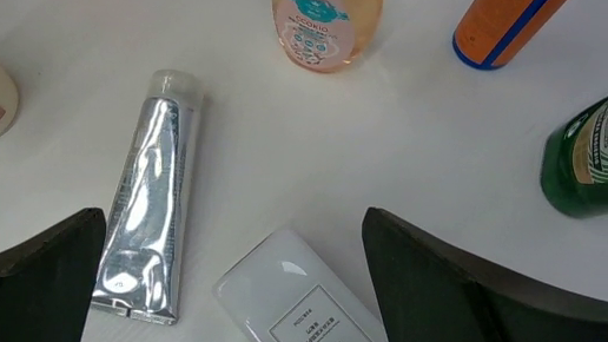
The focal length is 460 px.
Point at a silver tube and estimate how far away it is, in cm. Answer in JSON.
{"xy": [139, 269], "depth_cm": 35.5}
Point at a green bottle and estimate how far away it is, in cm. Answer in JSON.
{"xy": [576, 153], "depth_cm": 34.1}
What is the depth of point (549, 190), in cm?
36.6
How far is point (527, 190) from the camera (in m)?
0.38
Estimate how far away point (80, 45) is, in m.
0.45
